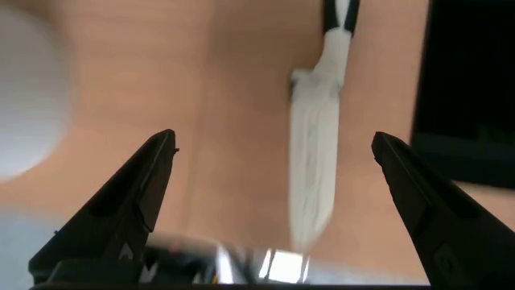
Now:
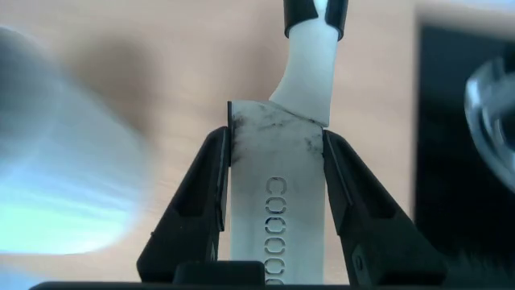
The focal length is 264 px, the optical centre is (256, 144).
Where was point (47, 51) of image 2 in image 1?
out of view
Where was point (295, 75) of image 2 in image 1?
moved
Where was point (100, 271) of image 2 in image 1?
[40, 193]
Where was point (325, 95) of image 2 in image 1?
moved
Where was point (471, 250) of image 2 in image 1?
[484, 122]
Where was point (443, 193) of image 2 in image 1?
[457, 51]
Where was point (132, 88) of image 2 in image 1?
out of view
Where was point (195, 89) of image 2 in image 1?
out of view
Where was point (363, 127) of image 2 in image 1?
out of view
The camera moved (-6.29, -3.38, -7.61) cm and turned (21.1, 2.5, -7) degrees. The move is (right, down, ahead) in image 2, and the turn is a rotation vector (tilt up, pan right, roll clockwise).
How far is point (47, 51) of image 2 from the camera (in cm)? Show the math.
Same point in image 1: out of view, so can't triangulate
Depth by eye ≈ 43.9 cm
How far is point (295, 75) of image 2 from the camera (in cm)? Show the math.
Same point in image 1: it moved, so can't triangulate
Depth by eye ≈ 13.9 cm
